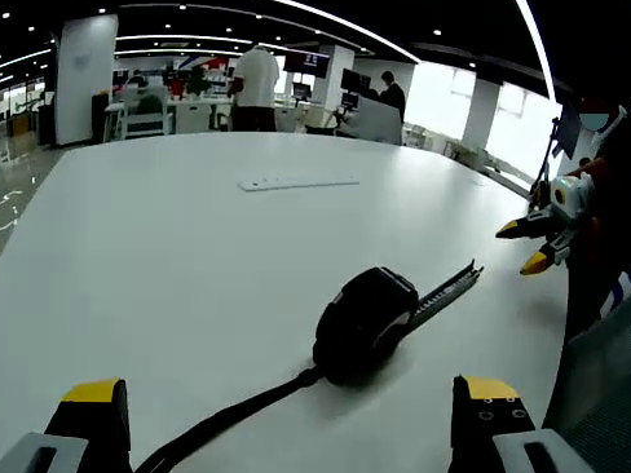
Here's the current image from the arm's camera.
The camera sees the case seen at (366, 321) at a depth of 17.9 cm.
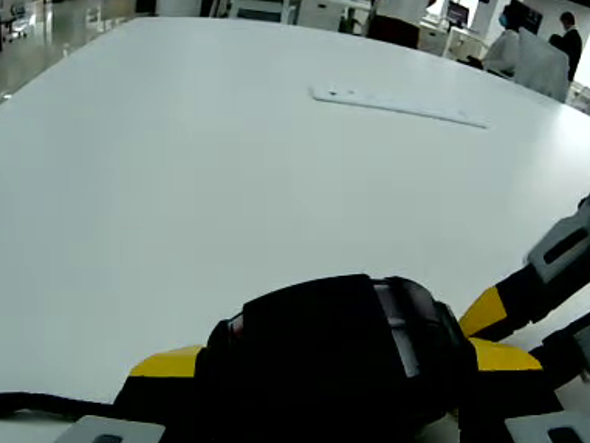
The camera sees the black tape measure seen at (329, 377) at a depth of 7.1 cm.
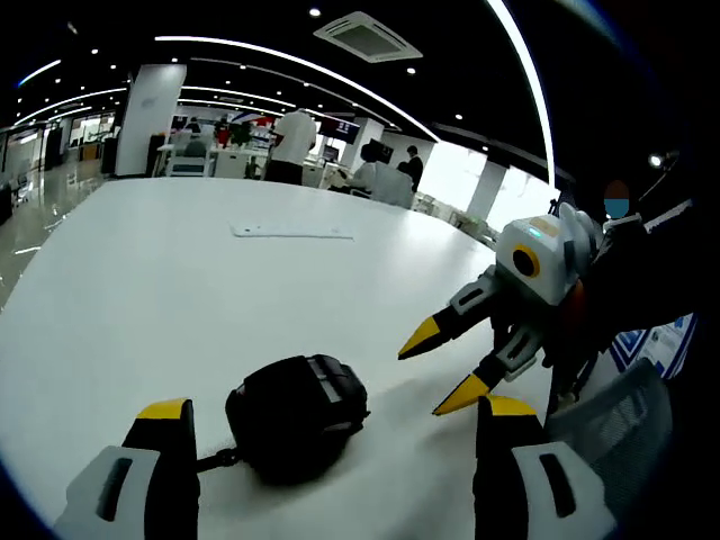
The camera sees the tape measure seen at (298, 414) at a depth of 10.5 cm.
